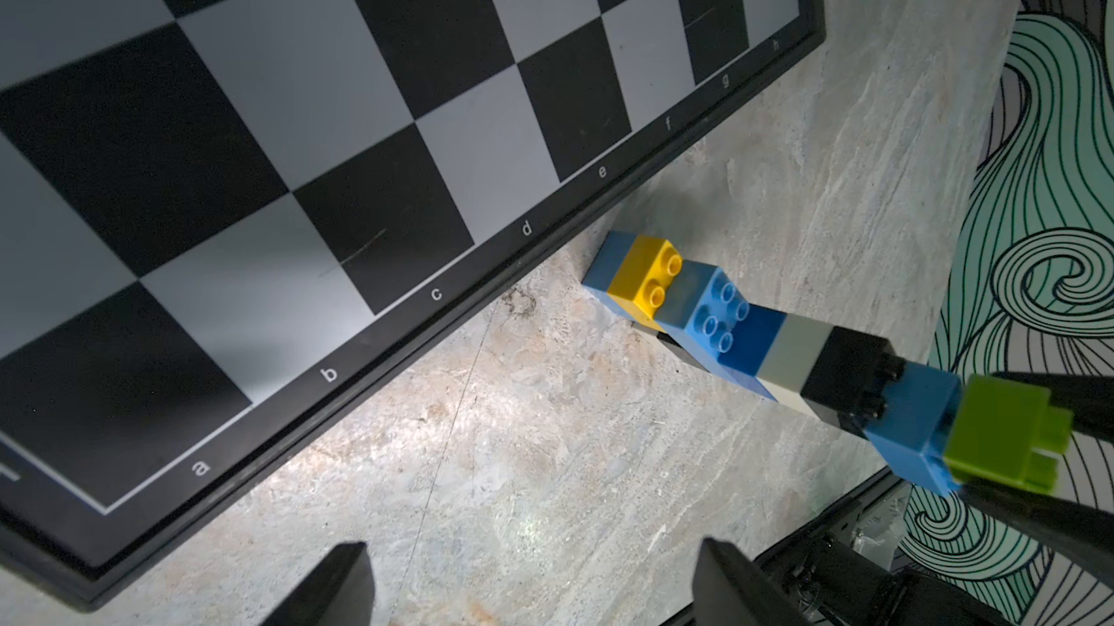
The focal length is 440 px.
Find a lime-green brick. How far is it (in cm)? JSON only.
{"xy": [1007, 432], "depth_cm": 16.1}
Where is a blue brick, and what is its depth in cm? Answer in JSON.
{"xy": [907, 434], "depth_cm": 17.9}
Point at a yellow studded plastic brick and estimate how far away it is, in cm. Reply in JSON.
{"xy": [650, 268], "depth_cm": 20.8}
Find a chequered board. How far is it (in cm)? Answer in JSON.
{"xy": [235, 116], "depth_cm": 10.8}
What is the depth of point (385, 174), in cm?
12.9
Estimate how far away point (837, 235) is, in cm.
36.4
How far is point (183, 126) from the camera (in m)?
0.10
